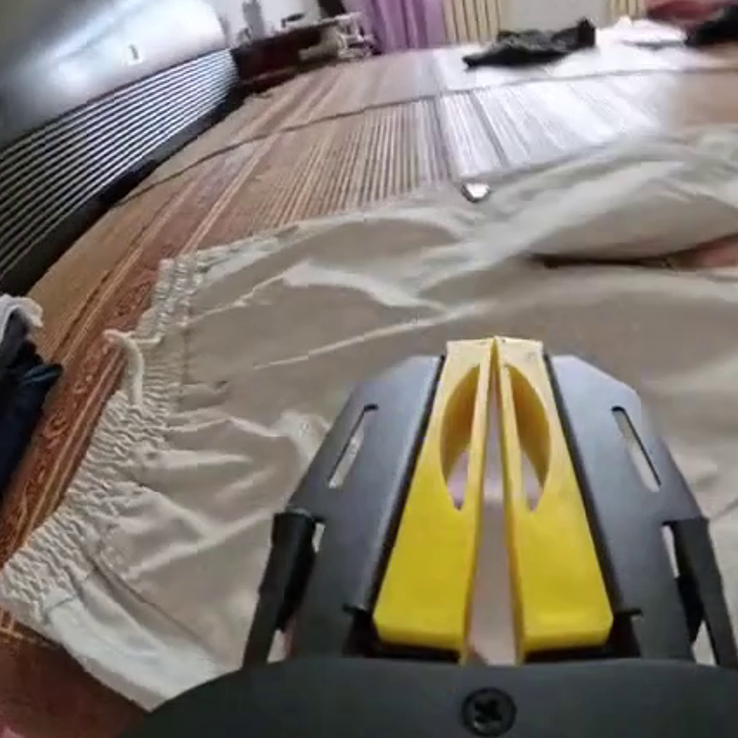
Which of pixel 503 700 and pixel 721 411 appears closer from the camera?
pixel 503 700

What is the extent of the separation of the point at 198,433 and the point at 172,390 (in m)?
0.096

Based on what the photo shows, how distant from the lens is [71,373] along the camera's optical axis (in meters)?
0.674

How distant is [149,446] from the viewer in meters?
0.460

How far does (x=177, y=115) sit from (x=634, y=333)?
2.241 m

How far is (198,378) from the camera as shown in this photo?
0.524 meters

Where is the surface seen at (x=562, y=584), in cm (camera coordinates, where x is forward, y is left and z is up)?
(6.5, -2.7, -3.3)

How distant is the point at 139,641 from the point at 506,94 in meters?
1.354

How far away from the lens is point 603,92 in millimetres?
1016

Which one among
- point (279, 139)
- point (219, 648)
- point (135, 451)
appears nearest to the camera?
point (219, 648)

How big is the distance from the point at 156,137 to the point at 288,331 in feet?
5.797

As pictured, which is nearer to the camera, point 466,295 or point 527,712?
point 527,712

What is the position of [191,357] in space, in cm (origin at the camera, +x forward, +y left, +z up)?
(55.8, 20.6, 1.2)

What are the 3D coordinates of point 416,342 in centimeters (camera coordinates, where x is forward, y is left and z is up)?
(45.7, -4.4, 2.5)

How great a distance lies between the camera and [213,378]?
513 mm

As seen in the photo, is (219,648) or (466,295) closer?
(219,648)

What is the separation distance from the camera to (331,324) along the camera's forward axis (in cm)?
52.8

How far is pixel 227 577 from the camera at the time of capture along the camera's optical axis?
12.95 inches

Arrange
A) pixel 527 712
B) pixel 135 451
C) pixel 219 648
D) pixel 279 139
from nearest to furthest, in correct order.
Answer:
1. pixel 527 712
2. pixel 219 648
3. pixel 135 451
4. pixel 279 139

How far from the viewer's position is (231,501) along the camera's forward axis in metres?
0.377

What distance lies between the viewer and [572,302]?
0.426 metres

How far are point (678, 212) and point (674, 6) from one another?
205.5 centimetres

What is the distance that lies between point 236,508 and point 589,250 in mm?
439
